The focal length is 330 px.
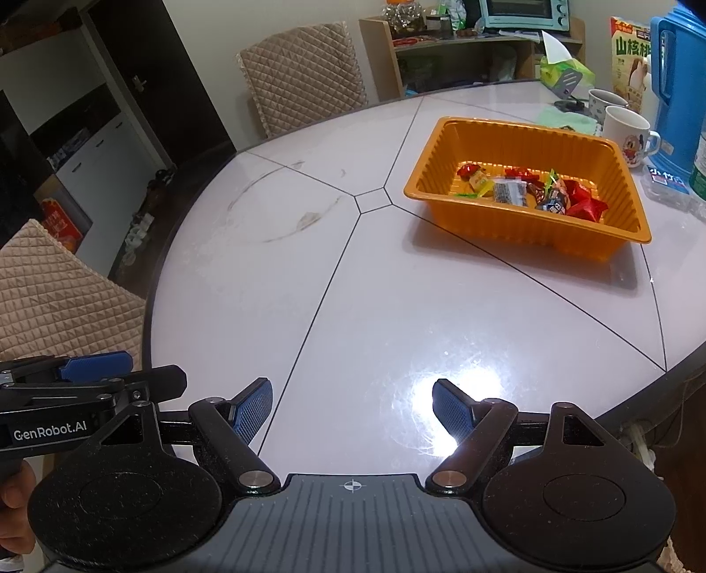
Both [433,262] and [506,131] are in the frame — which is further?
[506,131]

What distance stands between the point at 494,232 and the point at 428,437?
0.232 m

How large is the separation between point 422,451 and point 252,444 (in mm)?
157

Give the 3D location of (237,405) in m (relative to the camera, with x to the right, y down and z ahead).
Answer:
(-0.036, 0.031, 0.095)

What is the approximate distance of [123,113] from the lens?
6.712 feet

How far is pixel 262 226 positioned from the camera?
47.4cm

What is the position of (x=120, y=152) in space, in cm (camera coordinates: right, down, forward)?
(-193.8, -126.7, 201.4)

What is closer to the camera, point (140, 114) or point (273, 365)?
point (273, 365)

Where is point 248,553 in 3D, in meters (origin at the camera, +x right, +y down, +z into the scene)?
(-0.016, 0.037, 0.037)

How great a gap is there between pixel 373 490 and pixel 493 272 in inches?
12.40

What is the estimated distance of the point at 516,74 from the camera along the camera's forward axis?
1.012 metres

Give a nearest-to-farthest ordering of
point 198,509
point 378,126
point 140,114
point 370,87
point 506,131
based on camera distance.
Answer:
point 198,509, point 506,131, point 378,126, point 370,87, point 140,114

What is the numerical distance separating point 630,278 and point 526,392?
0.195m

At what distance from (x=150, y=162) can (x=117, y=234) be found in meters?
1.006

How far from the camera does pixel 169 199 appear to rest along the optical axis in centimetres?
234.0

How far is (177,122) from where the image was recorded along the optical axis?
2404mm

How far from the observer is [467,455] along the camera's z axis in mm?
65

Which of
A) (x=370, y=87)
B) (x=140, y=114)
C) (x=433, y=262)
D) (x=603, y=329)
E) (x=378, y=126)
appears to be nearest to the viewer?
(x=603, y=329)

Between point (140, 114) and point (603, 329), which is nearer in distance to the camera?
point (603, 329)

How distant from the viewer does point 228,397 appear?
0.320 meters

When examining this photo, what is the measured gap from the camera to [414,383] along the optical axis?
283 mm

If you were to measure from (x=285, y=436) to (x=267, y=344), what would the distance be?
107mm

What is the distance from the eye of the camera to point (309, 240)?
0.426 m
